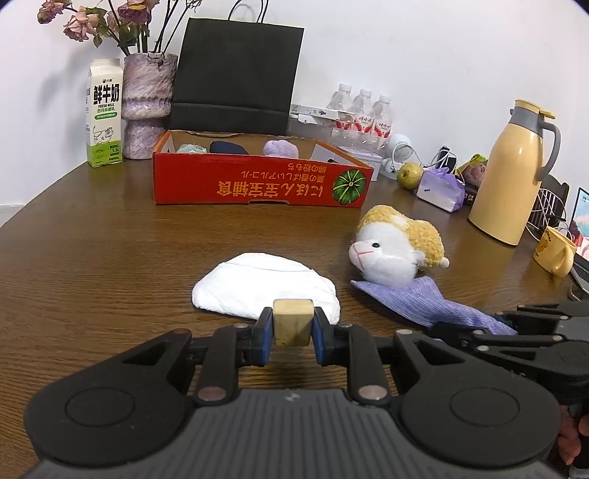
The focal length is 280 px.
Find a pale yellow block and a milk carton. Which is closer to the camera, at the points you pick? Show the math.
Pale yellow block: at (293, 315), depth ~ 13.5 cm
Milk carton: at (105, 75), depth ~ 36.9 cm
Compare the depths: 13.5 < 36.9
Closer to the camera: pale yellow block
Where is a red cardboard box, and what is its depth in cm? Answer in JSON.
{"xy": [332, 178], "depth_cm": 39.9}
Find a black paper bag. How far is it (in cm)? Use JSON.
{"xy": [234, 83], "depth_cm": 49.3}
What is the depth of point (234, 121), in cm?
53.2
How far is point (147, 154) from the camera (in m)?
0.521
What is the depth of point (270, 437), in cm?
4.5
